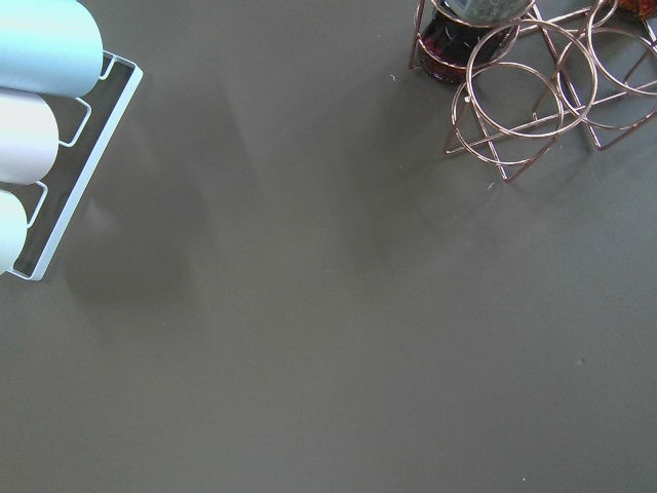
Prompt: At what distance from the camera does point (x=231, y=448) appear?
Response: approximately 16.6 in

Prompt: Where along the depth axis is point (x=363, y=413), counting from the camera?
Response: approximately 16.4 in

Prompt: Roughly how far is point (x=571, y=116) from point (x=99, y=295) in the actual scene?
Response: approximately 18.5 in

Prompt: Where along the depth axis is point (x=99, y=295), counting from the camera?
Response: approximately 17.8 in

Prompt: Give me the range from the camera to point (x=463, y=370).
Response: approximately 16.3 in

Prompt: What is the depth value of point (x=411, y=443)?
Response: approximately 16.1 in

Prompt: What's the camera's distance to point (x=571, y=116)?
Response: approximately 17.2 in

